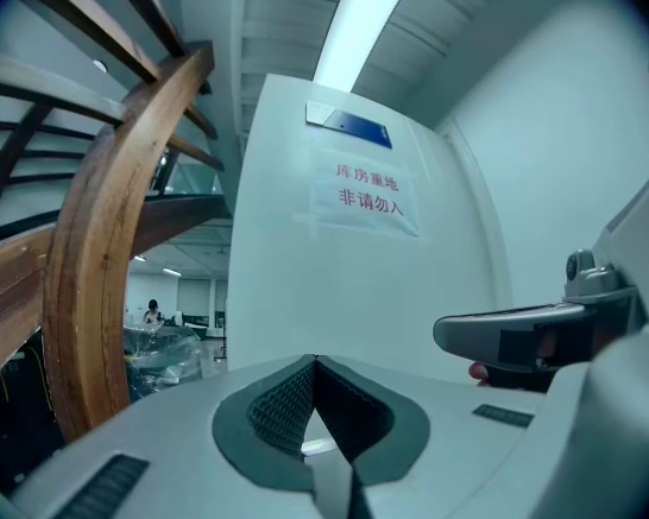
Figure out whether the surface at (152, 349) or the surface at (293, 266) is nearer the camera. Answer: The surface at (293, 266), I think.
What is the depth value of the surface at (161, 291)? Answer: Depth: 2589 mm.
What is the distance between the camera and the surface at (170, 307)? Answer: 2595 mm or so.
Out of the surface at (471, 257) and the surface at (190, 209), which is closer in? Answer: Should be the surface at (471, 257).
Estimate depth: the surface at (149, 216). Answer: It's roughly 527 mm from the lens.
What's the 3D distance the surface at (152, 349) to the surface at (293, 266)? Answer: Around 813 mm.
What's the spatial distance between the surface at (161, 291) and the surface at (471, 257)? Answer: ~4158 mm
